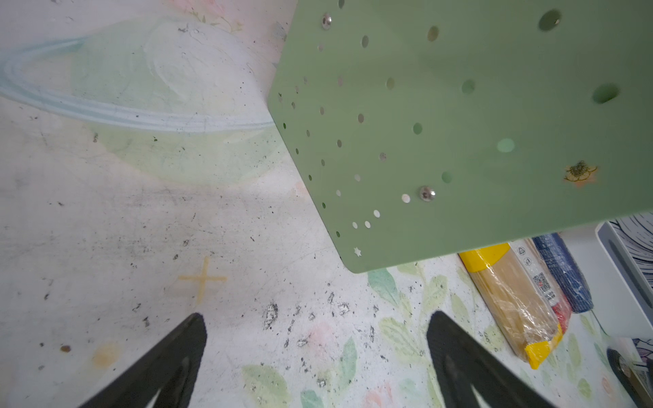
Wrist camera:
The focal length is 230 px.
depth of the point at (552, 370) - 32.2 cm
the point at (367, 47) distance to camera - 14.0 cm
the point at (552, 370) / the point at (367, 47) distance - 47.0 cm
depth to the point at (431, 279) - 28.0 cm
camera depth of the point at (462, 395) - 8.0 cm
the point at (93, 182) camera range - 16.7 cm
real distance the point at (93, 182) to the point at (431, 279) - 33.9 cm
